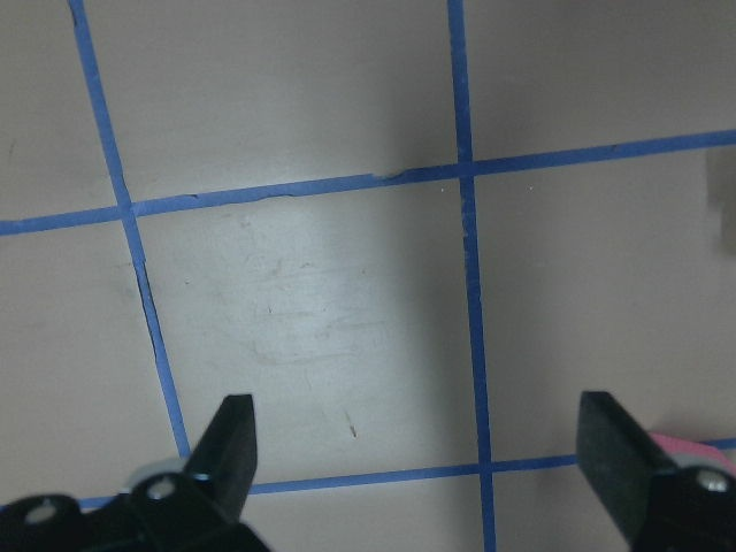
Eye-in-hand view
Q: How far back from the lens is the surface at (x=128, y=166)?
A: ~36.8 centimeters
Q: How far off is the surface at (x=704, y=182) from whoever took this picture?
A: ~36.7 centimeters
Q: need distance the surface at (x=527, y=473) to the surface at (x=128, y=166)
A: ~38.2 centimeters
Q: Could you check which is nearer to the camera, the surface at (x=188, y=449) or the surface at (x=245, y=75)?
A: the surface at (x=245, y=75)
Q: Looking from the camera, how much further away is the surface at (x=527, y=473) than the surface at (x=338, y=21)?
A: ~9.6 centimeters
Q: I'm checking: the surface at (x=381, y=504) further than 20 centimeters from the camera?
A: yes
